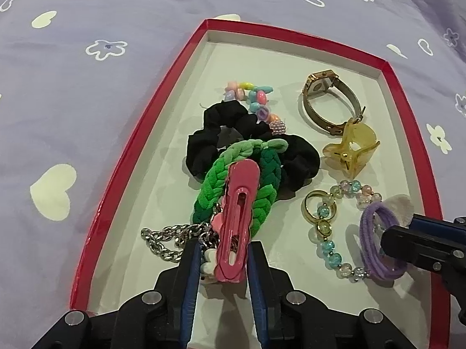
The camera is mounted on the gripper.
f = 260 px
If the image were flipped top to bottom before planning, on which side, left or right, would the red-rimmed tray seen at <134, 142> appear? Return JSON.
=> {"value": "left"}
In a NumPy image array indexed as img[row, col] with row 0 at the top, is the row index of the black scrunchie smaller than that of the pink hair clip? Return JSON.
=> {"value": "yes"}
